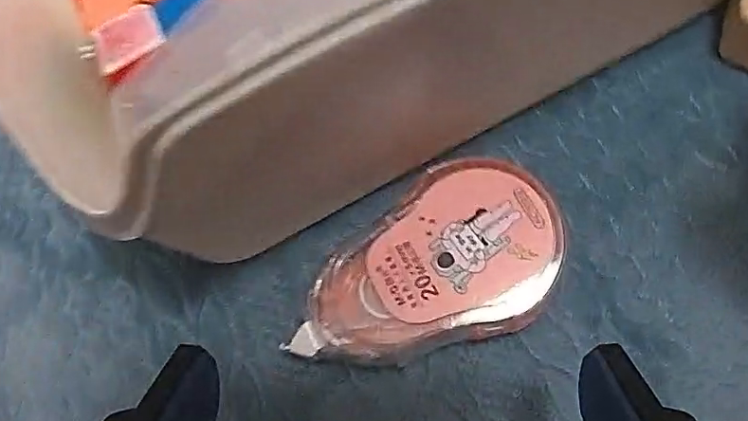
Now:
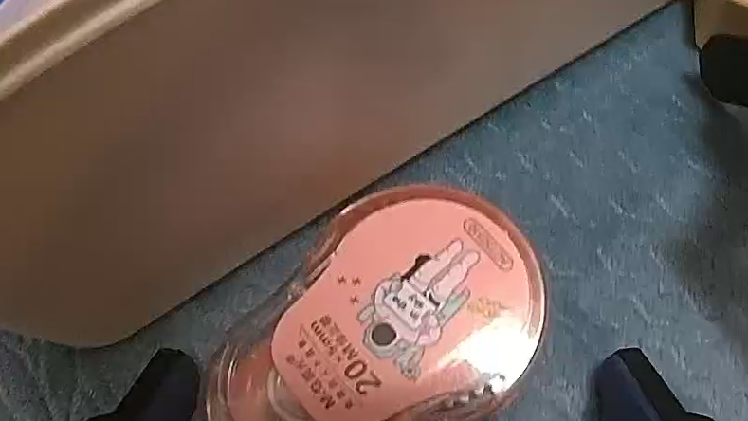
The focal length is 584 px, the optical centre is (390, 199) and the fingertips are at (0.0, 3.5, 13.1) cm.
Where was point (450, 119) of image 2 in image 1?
[509, 108]
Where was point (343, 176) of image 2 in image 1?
[427, 146]
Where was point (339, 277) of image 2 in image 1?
[420, 216]
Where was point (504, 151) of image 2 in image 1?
[547, 135]
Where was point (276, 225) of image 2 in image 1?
[375, 177]
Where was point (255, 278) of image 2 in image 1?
[356, 216]
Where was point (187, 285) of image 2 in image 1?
[305, 218]
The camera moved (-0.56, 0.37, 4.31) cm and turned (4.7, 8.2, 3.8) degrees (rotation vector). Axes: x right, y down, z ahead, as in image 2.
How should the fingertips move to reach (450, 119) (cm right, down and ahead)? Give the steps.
Same point in image 1: (509, 108)
Lens distortion: small
Corrected for the turn = (509, 108) rotated by (-4.7, -8.2, -3.8) degrees = (419, 153)
Parallax in y = 153 - 119 = 34 px
Pixels from centre = 153 - 199 = -46 px
Depth = (focal length × move down - pixels from centre × move ahead) / parallax = (584 × 0.37 - (-46) × 4.31) / 34 = (216.08 - (-198.26)) / 34 = 414.34 / 34 = 12.2 cm
Right of the camera = (x - centre x) × depth / focal length = (450 - 390) × 12.2 / 584 = 1.3 cm
Down from the camera = (y - centre y) × depth / focal length = (119 - 199) × 12.2 / 584 = -1.7 cm
From the fingertips = (right, down, depth) - fingertips = (1.3, -1.7, 12.2) - (0.0, 3.5, 13.1) = (1.3, -5.2, -0.9) cm
Between the fingers? no
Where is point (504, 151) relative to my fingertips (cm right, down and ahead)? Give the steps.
Same point in image 1: (547, 135)
Lens distortion: small
Corrected for the turn = (547, 135) rotated by (-4.7, -8.2, -3.8) degrees = (457, 177)
Parallax in x = 457 - 504 = -47 px
Pixels from centre = 457 - 390 = 67 px
Depth = (focal length × move right - pixels from centre × move ahead) / parallax = (584 × (-0.56) - 67 × 4.31) / (-47) = (-327.04 - 288.77) / (-47) = -615.81 / (-47) = 13.1 cm
Right of the camera = (x - centre x) × depth / focal length = (504 - 390) × 13.1 / 584 = 2.6 cm
Down from the camera = (y - centre y) × depth / focal length = (151 - 199) × 13.1 / 584 = -1.1 cm
From the fingertips = (right, down, depth) - fingertips = (2.6, -1.1, 13.1) - (0.0, 3.5, 13.1) = (2.6, -4.6, 0.0) cm
Between the fingers? no
